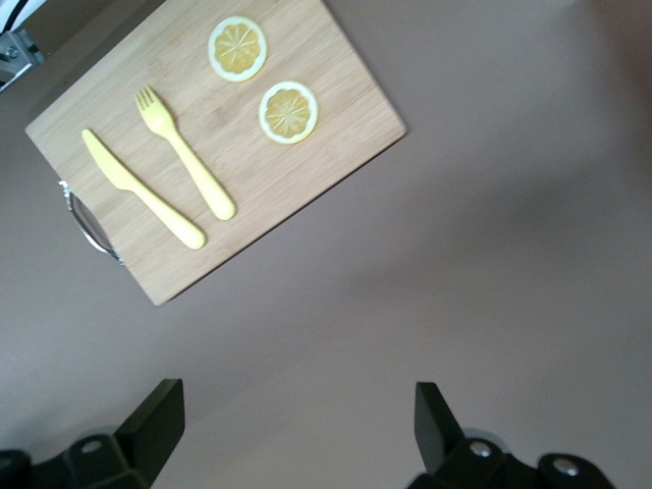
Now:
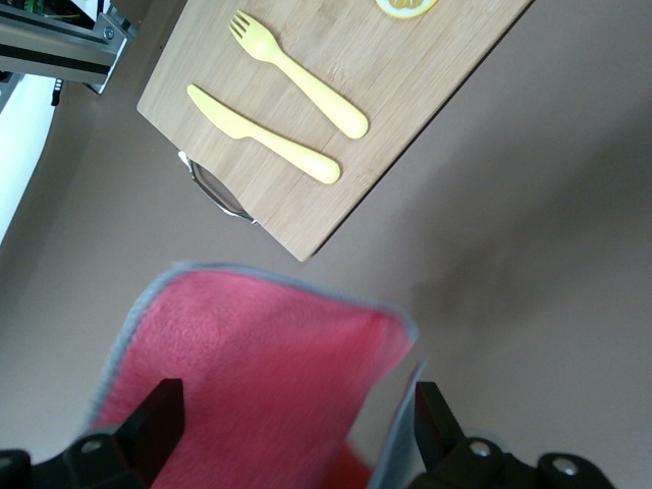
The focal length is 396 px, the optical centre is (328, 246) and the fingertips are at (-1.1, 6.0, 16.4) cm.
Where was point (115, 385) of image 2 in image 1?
out of view
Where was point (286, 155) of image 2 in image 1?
[161, 215]
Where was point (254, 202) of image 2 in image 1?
[124, 245]
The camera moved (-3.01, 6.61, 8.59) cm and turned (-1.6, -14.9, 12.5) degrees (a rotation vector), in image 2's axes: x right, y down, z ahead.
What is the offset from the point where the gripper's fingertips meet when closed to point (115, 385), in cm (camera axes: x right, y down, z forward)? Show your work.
In image 1: out of view, so can't triangulate
Depth: about 16.4 cm
Right of the camera: about -8.9 cm
Down from the camera: about 5.9 cm
Offset = (right, down, depth) - fingertips = (-8.9, 5.9, 16.4) - (-1.1, 6.0, 16.4) = (-7.8, -0.1, 0.0) cm
Between the fingers? no
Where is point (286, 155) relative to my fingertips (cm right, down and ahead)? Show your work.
In image 1: (161, 215)
Lens distortion: small
Corrected for the turn = (161, 215) rotated by (1.6, 14.9, -12.5) degrees = (268, 230)
Shift in y = 230 - 155 = 75 px
Pixels from centre = 230 - 246 = -16 px
Depth = (focal length * move down - pixels from centre * move ahead) / shift = (396 * 6.61 - (-16) * 8.59) / 75 = (2617.56 - (-137.44)) / 75 = 2755 / 75 = 36.7 cm
Right of the camera = (x - centre x) * depth / focal length = (286 - 328) * 36.7 / 396 = -3.9 cm
Down from the camera = (y - centre y) * depth / focal length = (155 - 246) * 36.7 / 396 = -8.4 cm
Offset = (right, down, depth) - fingertips = (-3.9, -8.4, 36.7) - (-1.1, 6.0, 16.4) = (-2.8, -14.4, 20.3) cm
Between the fingers? no
